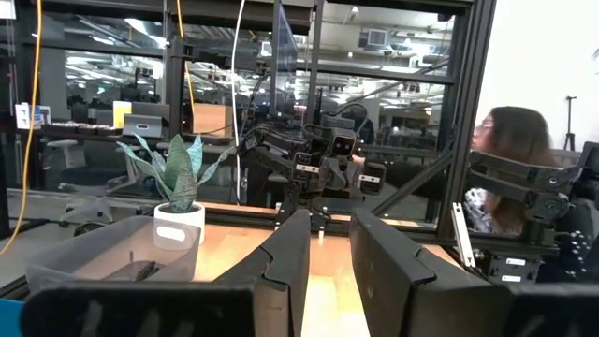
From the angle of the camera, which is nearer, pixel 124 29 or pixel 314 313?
pixel 314 313

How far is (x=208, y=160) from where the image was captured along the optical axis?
1095mm

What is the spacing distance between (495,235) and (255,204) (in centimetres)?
77.1

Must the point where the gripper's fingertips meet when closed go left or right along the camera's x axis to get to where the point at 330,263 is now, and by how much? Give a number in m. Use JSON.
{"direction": "right", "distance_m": 0.047}

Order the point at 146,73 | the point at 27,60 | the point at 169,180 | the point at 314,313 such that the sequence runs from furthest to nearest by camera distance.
the point at 146,73 > the point at 27,60 > the point at 169,180 > the point at 314,313

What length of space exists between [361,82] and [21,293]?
326.6 cm

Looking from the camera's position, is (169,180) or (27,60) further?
(27,60)

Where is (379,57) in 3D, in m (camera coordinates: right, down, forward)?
(0.842, -1.243, 3.294)

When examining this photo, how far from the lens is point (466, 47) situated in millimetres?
683

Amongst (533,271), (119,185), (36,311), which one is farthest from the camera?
(119,185)

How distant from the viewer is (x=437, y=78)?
3177 millimetres

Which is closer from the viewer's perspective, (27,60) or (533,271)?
(533,271)

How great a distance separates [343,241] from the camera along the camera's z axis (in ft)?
2.38

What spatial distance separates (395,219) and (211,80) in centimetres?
244.4

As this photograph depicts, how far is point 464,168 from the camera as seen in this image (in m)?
0.71

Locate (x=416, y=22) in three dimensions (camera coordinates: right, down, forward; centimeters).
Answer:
(120.8, -157.9, 319.5)

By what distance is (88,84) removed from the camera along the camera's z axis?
10.160 feet

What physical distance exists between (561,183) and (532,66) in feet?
7.46

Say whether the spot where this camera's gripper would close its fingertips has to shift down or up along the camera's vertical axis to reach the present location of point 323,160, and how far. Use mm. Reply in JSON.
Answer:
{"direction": "up", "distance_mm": 41}

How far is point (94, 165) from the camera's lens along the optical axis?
2.86 m

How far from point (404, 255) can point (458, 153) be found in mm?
722

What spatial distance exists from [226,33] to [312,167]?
2.83 metres

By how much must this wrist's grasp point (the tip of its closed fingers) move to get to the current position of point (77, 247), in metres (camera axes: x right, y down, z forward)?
(-0.318, 0.085, 0.300)

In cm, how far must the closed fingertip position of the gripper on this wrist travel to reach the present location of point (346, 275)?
48.7

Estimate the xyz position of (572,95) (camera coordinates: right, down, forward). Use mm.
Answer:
(2156, -611, 2393)

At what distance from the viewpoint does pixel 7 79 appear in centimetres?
206.2

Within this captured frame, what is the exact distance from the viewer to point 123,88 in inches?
124.00
